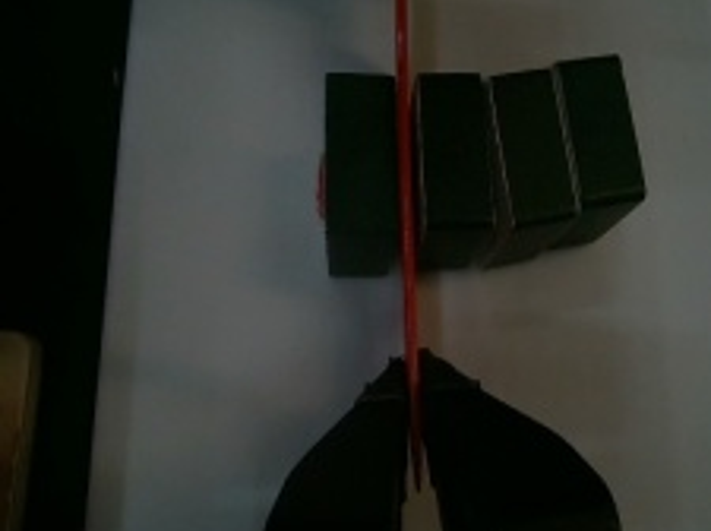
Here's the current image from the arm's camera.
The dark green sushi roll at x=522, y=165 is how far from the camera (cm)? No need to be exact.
Roughly 13 centimeters.

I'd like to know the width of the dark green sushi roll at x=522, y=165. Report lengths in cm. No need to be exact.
Roughly 2 centimeters.

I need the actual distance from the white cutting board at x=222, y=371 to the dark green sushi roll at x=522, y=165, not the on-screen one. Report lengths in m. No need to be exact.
Roughly 0.10 meters.

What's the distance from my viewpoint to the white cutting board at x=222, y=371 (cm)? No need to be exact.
Roughly 15 centimeters.

